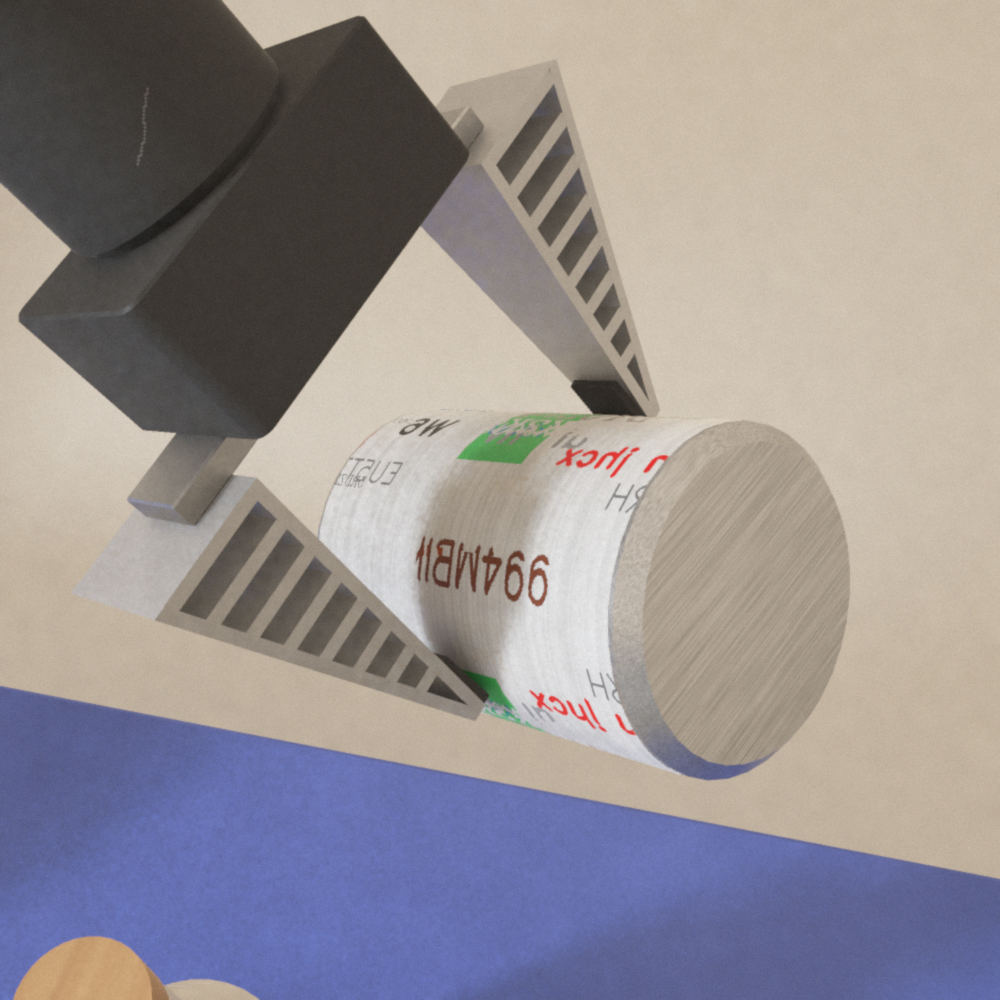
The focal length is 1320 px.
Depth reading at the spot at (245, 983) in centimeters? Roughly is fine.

51

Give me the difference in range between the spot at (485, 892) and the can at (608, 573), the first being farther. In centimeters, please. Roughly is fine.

27

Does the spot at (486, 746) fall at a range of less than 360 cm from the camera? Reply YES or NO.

YES.

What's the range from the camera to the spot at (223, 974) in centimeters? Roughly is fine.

51

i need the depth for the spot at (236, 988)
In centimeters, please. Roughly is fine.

37

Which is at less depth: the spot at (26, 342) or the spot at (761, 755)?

spot at (761, 755)

